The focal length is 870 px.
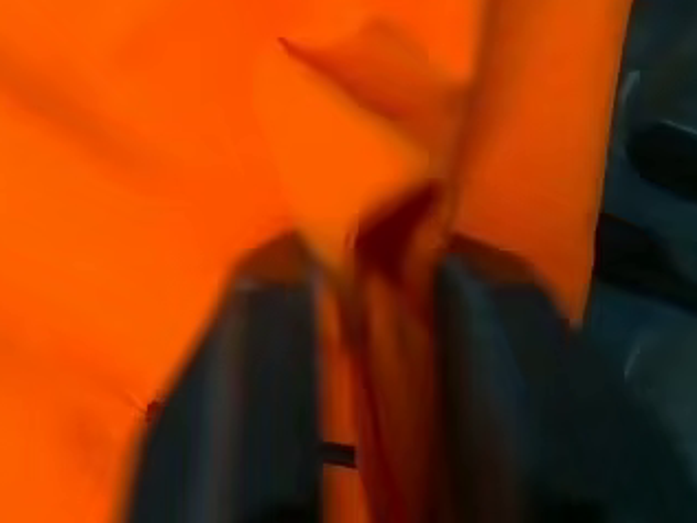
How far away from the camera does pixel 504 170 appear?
102 mm

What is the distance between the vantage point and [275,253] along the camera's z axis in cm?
8.6

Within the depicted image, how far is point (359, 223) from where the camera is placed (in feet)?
0.292

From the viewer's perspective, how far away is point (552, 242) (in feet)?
0.351

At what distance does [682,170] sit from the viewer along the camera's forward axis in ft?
1.970

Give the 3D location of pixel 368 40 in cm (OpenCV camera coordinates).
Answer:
(0.2, -2.5, 9.8)

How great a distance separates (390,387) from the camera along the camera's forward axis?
0.090 metres

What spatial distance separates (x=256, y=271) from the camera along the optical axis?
0.082m

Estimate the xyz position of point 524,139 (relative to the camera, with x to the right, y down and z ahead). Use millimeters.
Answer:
(20, -14, 104)

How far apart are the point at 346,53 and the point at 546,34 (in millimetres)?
25

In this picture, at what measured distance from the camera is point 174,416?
70 mm

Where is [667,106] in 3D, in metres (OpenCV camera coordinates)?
(0.197, -0.097, 0.550)

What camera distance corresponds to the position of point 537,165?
4.13 inches
